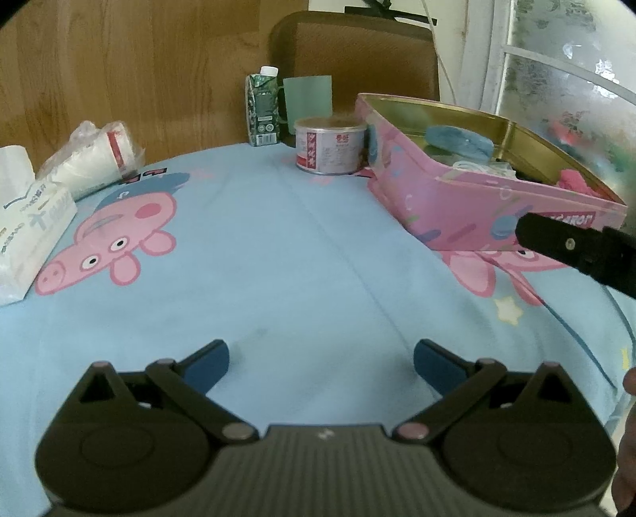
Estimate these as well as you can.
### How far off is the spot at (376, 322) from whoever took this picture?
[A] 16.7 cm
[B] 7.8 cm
A

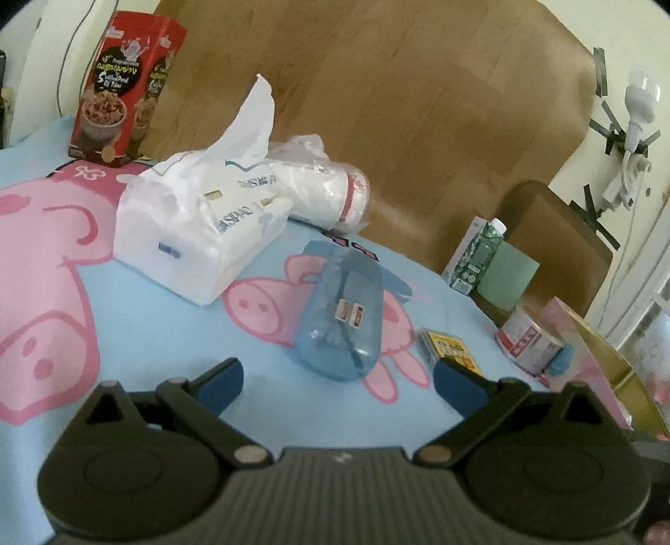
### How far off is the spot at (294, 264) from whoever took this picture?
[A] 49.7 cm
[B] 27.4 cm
B

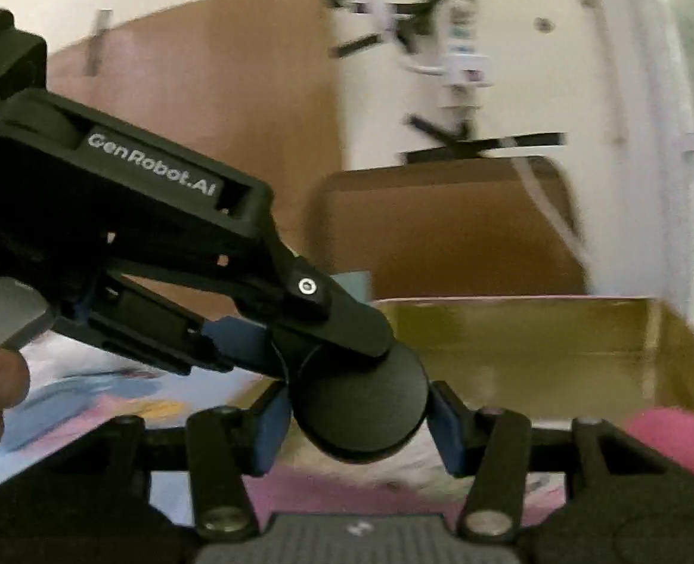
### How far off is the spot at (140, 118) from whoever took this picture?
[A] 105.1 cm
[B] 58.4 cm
B

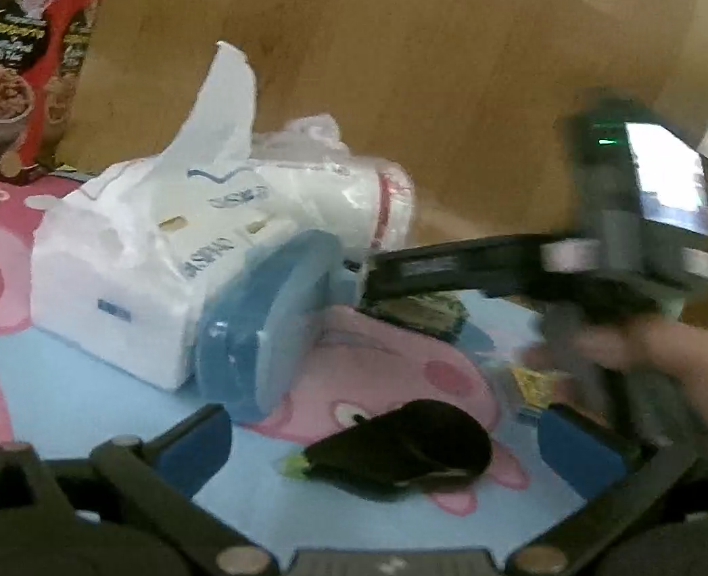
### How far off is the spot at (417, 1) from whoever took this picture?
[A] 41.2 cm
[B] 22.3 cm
A

